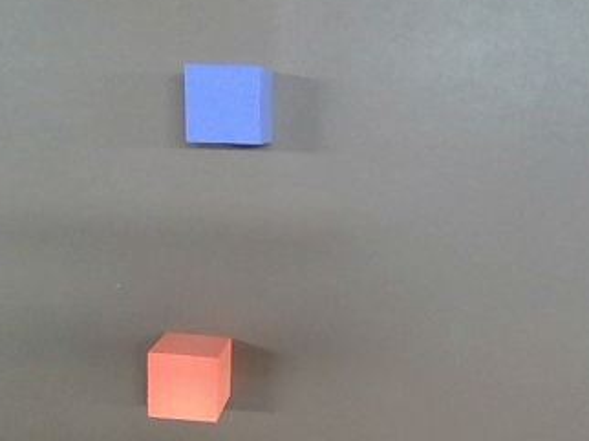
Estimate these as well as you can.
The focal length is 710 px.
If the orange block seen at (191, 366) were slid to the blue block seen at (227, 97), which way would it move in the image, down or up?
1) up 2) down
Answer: 1
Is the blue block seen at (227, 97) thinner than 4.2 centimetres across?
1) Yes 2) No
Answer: 2
